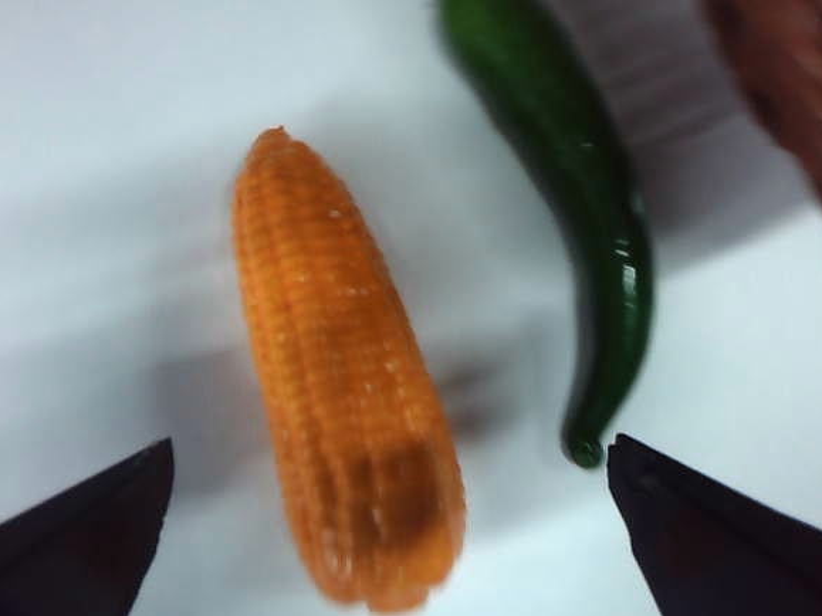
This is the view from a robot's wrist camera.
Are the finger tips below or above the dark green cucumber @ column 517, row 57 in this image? below
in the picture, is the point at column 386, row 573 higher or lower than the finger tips lower
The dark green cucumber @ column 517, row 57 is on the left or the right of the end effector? right
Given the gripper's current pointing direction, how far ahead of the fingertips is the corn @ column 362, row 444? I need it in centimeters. 2.8 cm
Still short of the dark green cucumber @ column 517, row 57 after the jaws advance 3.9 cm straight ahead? yes
